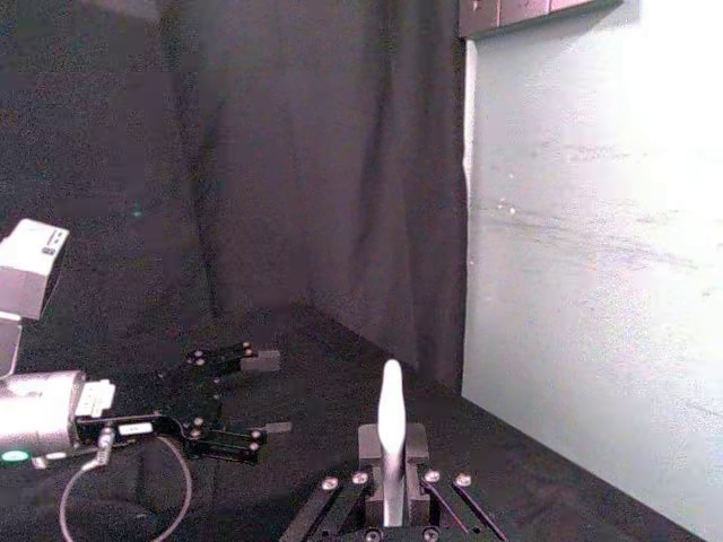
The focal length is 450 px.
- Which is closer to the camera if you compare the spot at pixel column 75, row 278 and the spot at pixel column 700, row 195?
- The spot at pixel column 700, row 195
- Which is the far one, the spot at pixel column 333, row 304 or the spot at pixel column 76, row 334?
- The spot at pixel column 333, row 304
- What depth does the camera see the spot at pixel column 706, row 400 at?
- 60.0 cm
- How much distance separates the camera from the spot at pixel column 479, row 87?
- 80.8 cm
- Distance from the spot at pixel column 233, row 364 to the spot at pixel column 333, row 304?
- 52.5 cm
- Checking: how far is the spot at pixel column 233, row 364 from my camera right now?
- 38.9 cm
